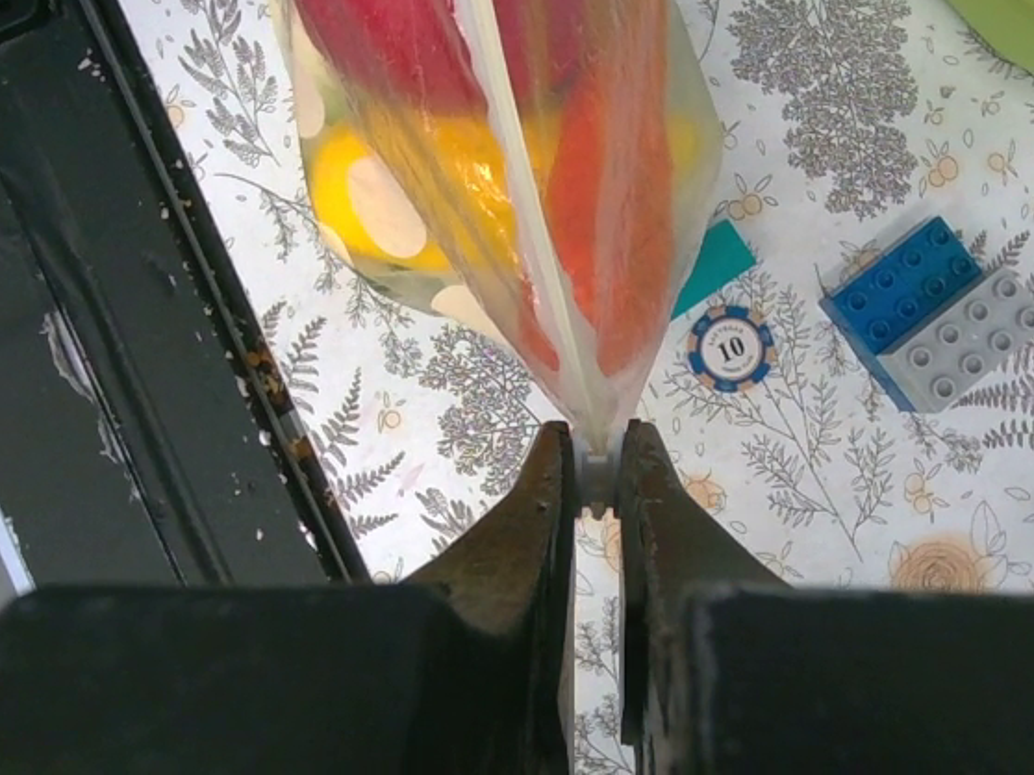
Point to a single chip. It may not be in the frame, in which case answer null.

<732, 343>

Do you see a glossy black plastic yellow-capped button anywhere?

no

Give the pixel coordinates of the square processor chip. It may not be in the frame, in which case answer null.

null

